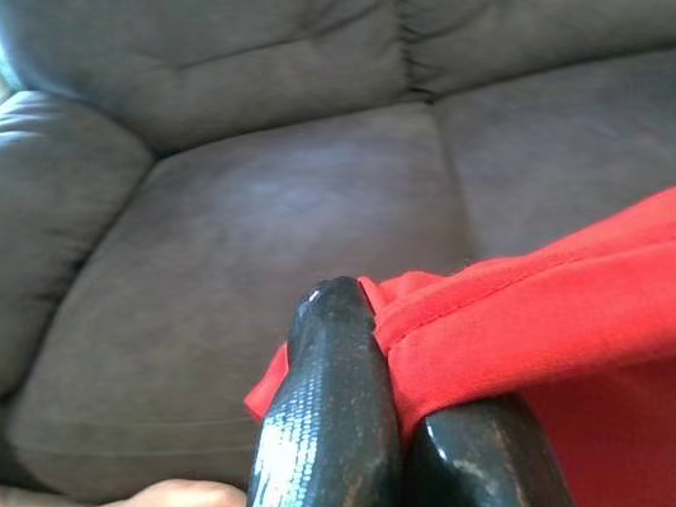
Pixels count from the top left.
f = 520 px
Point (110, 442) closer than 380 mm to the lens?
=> no
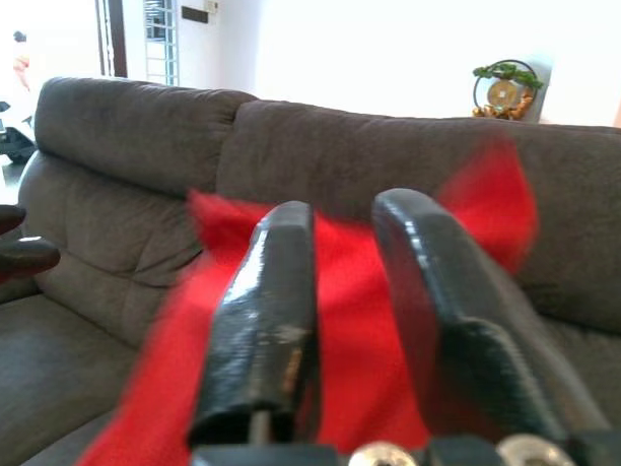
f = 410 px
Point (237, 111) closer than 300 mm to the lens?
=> no
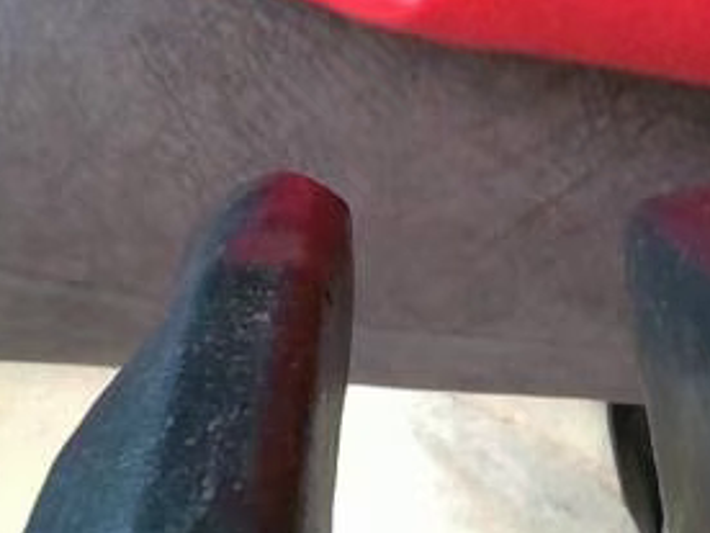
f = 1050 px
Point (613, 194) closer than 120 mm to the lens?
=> no
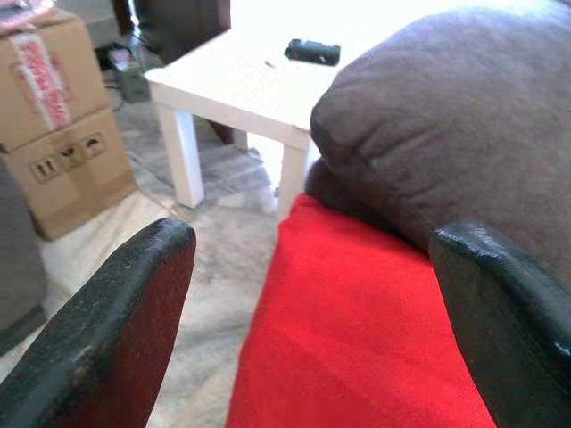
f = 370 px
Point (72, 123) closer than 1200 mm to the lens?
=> yes
